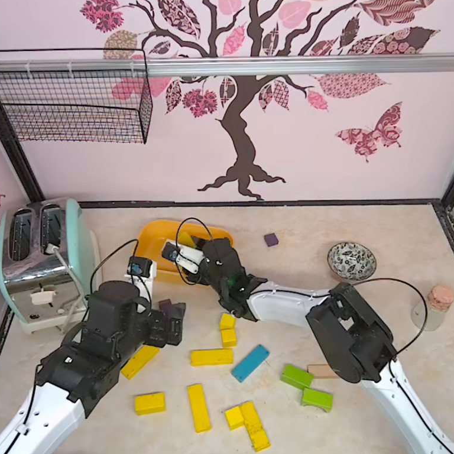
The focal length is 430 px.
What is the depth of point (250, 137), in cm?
113.0
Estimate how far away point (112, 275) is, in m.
1.09
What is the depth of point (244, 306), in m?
0.81
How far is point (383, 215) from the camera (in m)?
1.21
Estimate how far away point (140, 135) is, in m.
0.88
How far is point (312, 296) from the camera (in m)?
0.68
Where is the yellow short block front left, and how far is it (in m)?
(156, 402), 0.857 m
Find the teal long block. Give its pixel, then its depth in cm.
(242, 372), 91.4 cm
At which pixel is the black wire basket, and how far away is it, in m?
(115, 110), 0.838 m
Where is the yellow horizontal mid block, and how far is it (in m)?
(198, 357), 0.932 m
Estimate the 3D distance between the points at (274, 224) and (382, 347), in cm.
59.6
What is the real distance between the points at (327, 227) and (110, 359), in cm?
78.0
